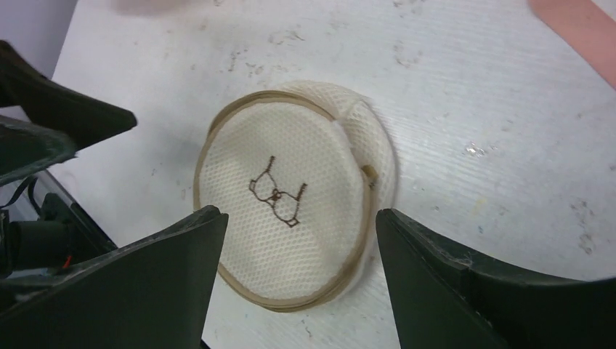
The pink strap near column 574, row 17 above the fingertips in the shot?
Yes.
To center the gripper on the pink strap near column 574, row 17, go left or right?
Right!
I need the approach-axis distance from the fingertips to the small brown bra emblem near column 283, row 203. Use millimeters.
Around 60mm to go.
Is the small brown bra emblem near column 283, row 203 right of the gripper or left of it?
left
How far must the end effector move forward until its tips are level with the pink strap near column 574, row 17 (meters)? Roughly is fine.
0.10m more.
